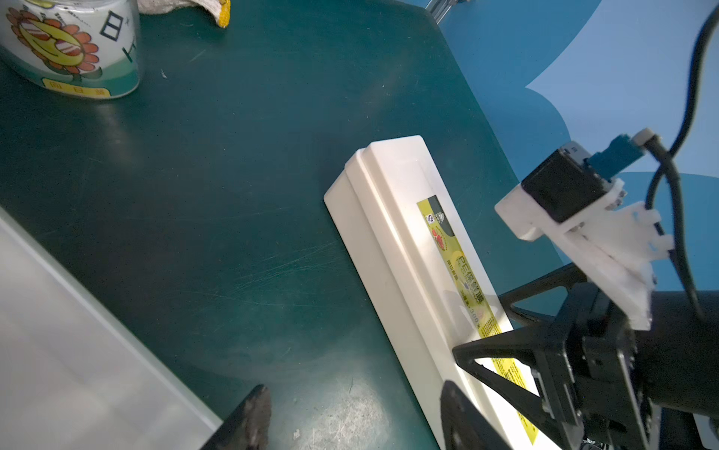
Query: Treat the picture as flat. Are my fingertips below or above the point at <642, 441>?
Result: Above
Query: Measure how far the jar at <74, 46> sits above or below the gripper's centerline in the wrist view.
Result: Up: 4.6 inches
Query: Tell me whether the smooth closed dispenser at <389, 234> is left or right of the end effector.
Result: Right
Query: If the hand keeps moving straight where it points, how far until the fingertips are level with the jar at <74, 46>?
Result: Around 4.6 inches
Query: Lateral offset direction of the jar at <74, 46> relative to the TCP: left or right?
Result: Left
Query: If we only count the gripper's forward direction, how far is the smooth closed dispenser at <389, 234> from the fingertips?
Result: Around 5.2 inches
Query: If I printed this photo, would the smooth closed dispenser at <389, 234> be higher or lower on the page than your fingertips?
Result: Higher
